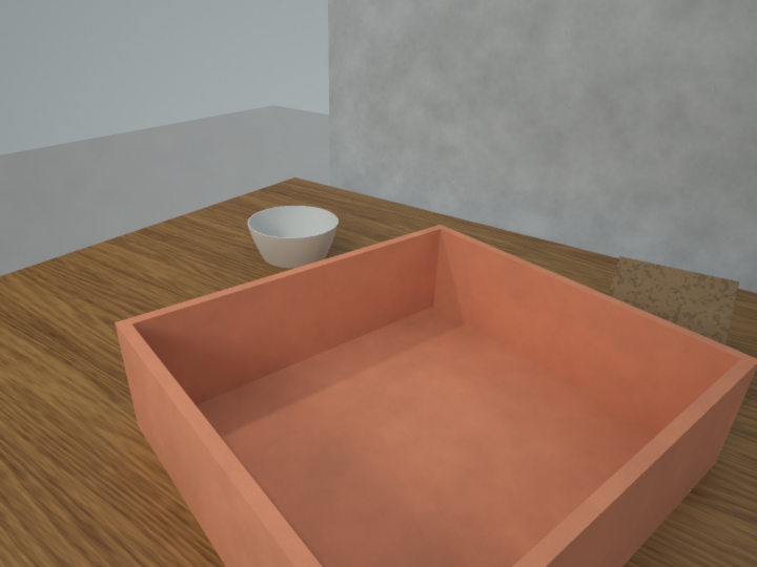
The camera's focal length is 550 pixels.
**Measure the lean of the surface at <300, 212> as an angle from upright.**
14 deg.

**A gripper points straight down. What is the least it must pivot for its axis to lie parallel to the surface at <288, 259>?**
21 deg.

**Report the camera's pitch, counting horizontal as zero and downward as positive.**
28 deg.

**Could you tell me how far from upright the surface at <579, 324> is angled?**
0 deg.

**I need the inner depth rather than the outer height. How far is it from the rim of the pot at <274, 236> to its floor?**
3.5 cm.

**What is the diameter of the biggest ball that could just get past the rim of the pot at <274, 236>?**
9.8 cm.

